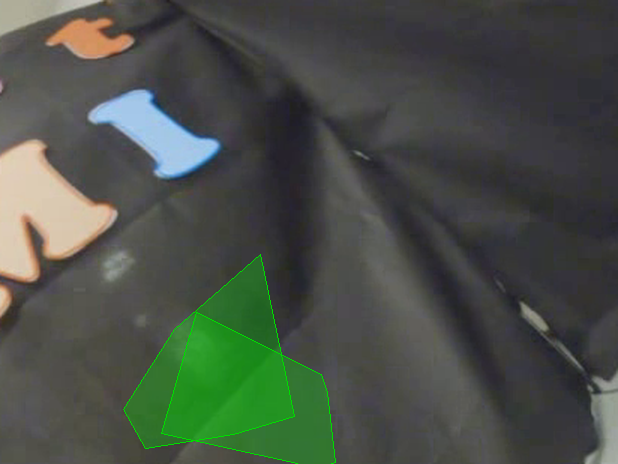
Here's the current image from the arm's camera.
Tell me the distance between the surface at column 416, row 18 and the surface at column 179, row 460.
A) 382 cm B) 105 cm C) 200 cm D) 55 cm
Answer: B
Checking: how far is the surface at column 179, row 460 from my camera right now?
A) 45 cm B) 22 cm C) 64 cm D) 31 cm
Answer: C
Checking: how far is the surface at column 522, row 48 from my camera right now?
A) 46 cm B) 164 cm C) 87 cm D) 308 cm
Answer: C
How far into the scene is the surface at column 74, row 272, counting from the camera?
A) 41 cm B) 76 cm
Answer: B
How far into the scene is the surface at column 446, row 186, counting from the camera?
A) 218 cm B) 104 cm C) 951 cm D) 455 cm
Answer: B
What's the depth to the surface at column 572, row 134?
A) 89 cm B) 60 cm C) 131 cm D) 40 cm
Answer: A
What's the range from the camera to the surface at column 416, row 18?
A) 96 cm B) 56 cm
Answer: A
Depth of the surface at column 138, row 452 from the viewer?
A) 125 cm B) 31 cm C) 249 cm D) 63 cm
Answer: D
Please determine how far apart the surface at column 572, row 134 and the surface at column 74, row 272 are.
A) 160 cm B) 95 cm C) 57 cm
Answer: B
